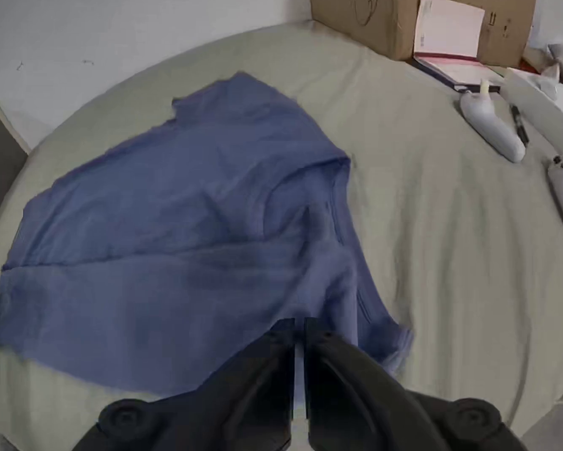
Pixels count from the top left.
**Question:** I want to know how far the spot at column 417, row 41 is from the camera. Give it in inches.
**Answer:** 14.1

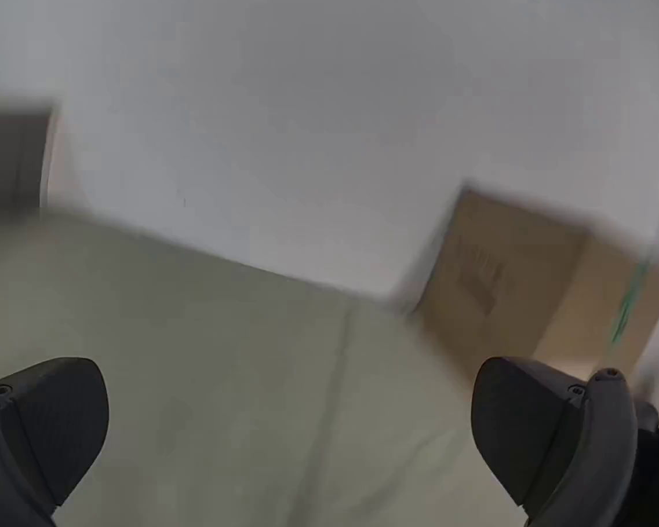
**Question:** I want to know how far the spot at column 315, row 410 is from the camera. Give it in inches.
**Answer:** 22.5

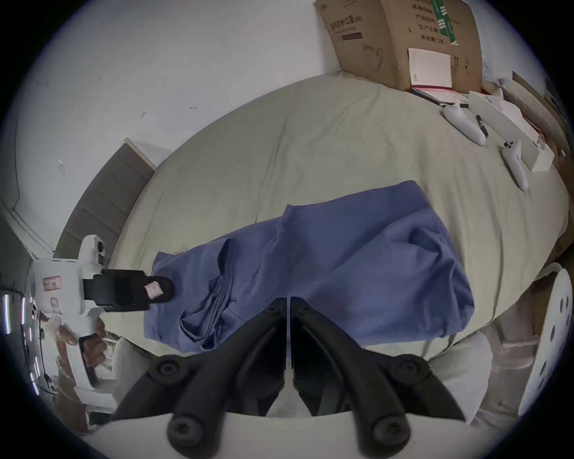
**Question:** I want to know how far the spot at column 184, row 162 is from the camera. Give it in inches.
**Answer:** 24.6

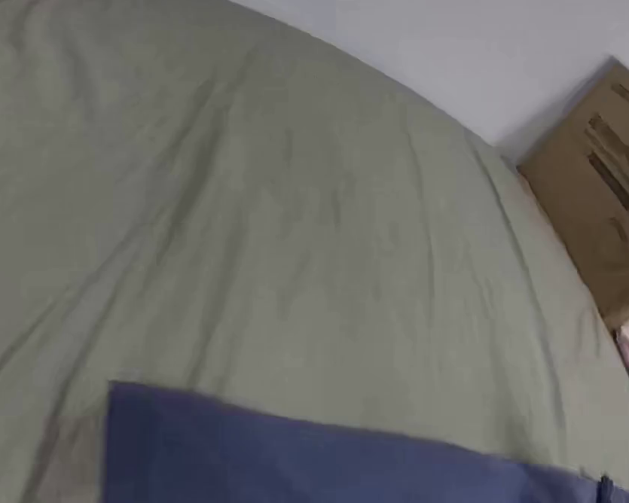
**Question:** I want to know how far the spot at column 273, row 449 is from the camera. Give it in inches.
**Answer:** 8.3

